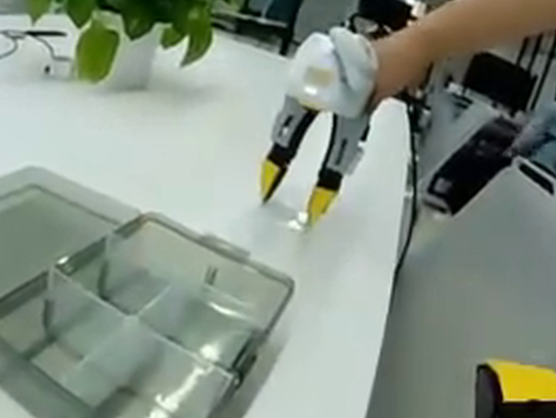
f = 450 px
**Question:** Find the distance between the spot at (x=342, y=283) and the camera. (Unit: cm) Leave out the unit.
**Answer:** 40.2

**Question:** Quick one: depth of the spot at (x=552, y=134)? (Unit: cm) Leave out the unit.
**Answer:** 201.7

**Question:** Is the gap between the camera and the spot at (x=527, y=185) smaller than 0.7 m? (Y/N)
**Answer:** Y

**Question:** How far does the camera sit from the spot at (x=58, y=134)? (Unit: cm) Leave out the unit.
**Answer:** 47.1

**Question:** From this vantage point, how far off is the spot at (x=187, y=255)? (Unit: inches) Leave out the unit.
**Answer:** 12.0

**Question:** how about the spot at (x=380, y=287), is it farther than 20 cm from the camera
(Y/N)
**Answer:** Y

